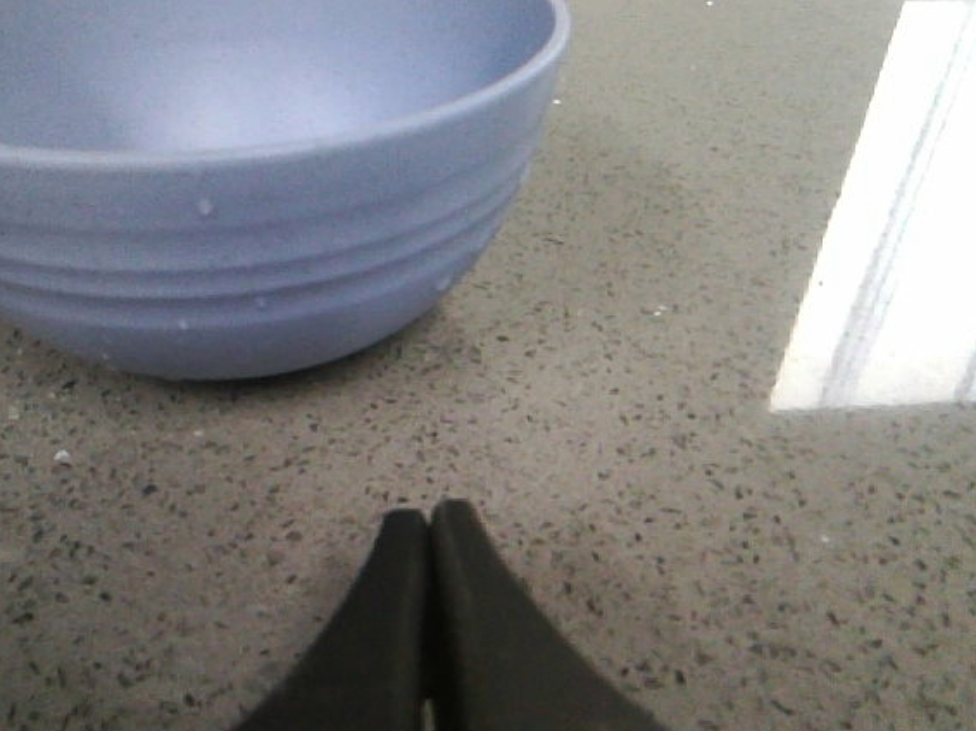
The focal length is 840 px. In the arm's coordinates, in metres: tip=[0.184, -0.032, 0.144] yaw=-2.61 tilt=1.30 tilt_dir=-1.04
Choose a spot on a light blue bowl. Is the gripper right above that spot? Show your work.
Light blue bowl: pixel (202, 159)
Going straight down, the gripper lands at: (439, 698)
Offset right in the picture ≈ -0.032 m
Offset up in the picture ≈ 0.038 m
Picture right, in the arm's axes = (cos(yaw), sin(yaw)) = (cos(-2.61), sin(-2.61)) = (-0.862, -0.507)
Picture up, in the arm's axes = (-sin(yaw), cos(yaw)) = (0.507, -0.862)
Move = offset right * picture right + offset up * picture up = -0.032 * (-0.862, -0.507) + 0.038 * (0.507, -0.862) = (0.047, -0.017) m
Goal = tip + move = (0.184, -0.032) + (0.047, -0.017) = (0.231, -0.049) m
Distance to move = sqrt(0.047^2 + (-0.017)^2) = 0.050 m
Lined up (within 0.02 m)? 0.050 >= 0.02, so no
